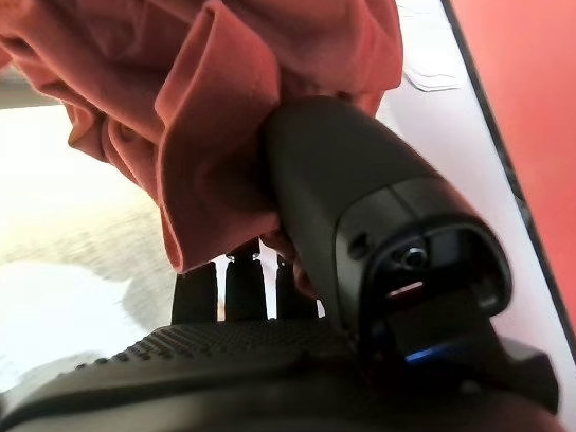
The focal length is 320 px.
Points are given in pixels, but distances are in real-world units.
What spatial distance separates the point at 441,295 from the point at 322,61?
7.8cm

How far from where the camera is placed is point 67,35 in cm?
9.2

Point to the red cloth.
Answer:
(182, 91)

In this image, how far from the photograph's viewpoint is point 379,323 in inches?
2.30

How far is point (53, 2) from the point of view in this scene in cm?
9.0

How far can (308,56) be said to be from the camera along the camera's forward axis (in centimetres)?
10.2

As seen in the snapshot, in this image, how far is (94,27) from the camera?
94mm

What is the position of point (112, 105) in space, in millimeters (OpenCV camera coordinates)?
(-54, -34, 96)

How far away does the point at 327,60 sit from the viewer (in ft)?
0.335

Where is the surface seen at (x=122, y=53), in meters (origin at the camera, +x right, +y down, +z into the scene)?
(-0.052, -0.051, 0.097)

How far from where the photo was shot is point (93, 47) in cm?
9.5

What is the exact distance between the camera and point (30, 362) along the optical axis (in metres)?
0.544
